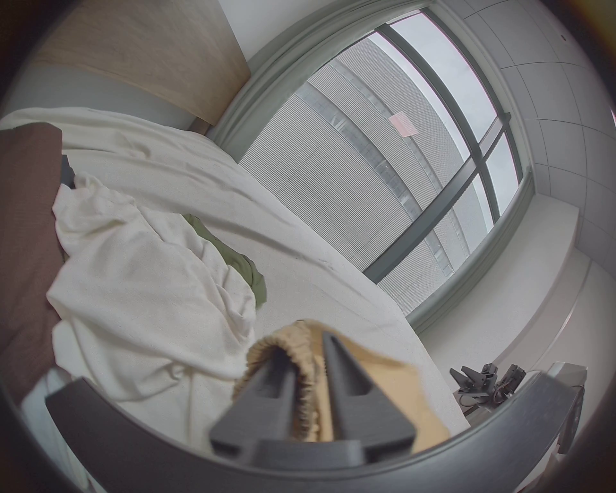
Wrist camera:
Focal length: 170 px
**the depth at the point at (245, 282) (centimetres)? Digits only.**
19.0

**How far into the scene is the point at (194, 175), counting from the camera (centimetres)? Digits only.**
34.9

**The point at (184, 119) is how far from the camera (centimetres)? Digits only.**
58.5

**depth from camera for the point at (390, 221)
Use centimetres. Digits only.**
127.4

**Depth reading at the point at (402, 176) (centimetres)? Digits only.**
114.3

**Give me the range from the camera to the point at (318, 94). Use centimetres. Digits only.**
86.7

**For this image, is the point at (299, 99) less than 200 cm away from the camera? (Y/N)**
Y

